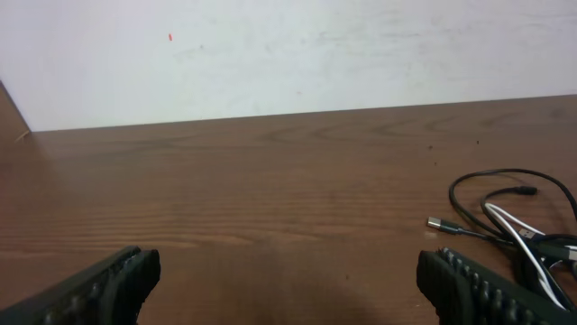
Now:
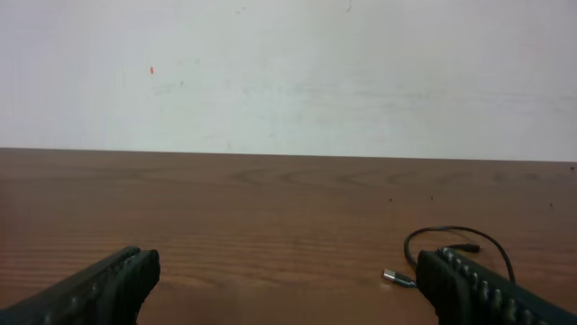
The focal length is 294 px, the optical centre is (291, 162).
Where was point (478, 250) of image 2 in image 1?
[535, 192]
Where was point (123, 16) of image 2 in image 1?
out of view
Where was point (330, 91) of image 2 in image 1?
[357, 37]
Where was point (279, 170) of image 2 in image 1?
[309, 127]
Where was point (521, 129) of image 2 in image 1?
out of view
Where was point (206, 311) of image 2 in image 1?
[246, 265]
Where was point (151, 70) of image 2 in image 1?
[170, 37]
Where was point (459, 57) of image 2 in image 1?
out of view
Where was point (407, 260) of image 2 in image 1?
[453, 207]
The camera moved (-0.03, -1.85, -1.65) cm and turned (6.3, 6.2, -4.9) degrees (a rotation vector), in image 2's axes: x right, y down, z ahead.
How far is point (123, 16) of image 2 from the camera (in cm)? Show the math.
Match in image 1: out of view, so can't triangulate
Depth by eye ≈ 50.2 cm
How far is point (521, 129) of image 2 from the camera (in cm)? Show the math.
Match in image 1: out of view, so can't triangulate
Depth by eye ≈ 65.2 cm
